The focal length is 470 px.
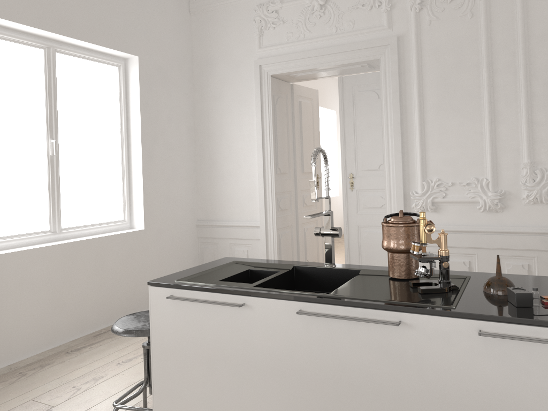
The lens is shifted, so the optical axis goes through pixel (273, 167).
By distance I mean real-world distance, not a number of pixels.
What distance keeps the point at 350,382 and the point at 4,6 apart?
362cm

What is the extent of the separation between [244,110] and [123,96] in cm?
130

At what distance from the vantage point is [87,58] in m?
4.50

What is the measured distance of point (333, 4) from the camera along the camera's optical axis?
4.79 meters

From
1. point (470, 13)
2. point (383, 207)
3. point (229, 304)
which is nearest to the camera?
point (229, 304)

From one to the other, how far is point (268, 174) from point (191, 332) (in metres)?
3.22

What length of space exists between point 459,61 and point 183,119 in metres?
2.99

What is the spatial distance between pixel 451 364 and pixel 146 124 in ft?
13.3

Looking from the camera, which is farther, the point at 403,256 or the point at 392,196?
the point at 392,196

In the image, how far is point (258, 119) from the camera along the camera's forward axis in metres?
5.16

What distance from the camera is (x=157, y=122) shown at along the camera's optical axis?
5061 millimetres

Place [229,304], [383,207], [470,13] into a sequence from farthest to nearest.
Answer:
[383,207] → [470,13] → [229,304]

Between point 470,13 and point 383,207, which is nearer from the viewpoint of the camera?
point 470,13

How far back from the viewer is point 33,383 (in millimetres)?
3167

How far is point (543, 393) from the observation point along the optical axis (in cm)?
139

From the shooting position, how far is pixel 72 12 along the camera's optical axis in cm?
415

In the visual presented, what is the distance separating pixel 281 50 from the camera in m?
5.07

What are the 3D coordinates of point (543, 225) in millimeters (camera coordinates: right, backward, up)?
(2245, -3934, -477)

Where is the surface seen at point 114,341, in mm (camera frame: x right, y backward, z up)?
(-1328, -3933, -1443)

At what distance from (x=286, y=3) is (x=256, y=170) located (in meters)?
1.81

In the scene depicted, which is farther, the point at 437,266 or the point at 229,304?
the point at 437,266

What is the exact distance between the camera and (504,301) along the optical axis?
160 cm

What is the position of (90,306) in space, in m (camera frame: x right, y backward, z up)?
(-1.63, -4.20, -1.24)
